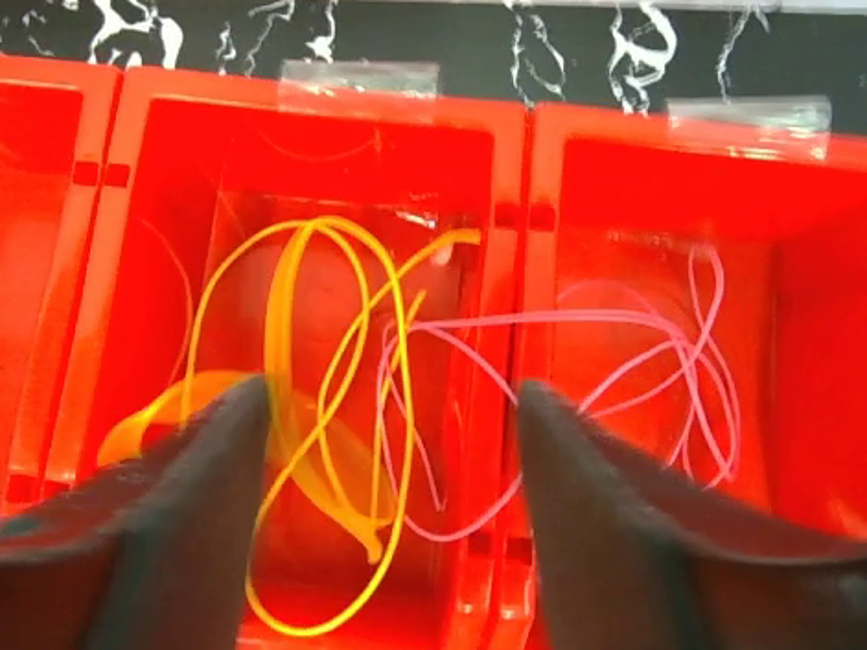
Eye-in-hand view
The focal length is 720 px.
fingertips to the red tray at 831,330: 16.8 cm
